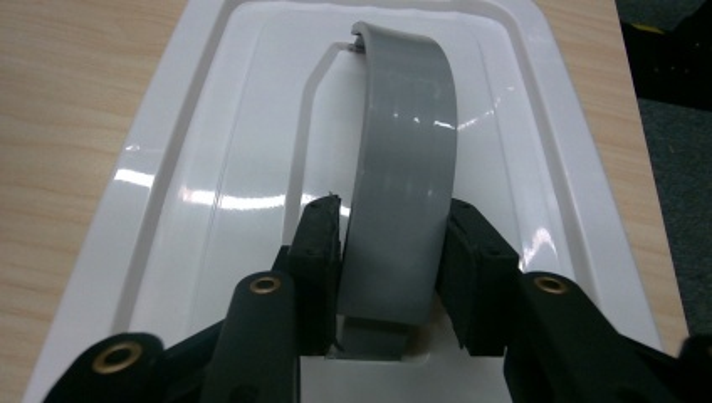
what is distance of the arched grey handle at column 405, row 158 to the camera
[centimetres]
8.0 cm
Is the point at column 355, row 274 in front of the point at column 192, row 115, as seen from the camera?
yes
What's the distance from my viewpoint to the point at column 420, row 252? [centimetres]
8.1 cm
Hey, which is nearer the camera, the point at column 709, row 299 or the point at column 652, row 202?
the point at column 652, row 202
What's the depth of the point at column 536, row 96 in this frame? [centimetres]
15.7 cm
